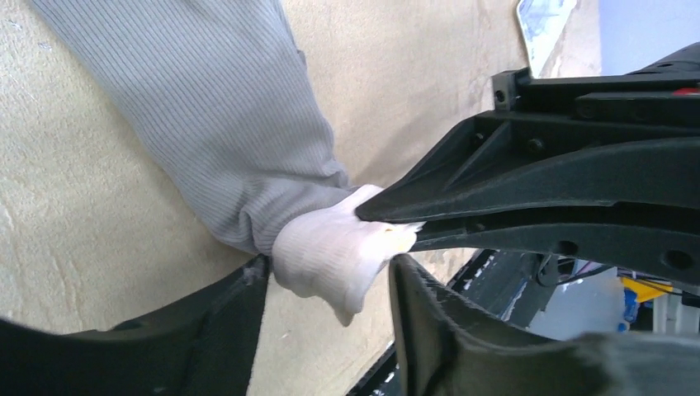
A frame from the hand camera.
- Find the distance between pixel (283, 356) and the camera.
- approximately 18.0 cm
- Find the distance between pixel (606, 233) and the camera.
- approximately 12.6 cm
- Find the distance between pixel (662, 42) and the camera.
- approximately 52.7 cm
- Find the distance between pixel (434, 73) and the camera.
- approximately 25.6 cm
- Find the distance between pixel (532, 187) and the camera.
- approximately 12.9 cm
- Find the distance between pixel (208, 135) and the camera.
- approximately 13.0 cm
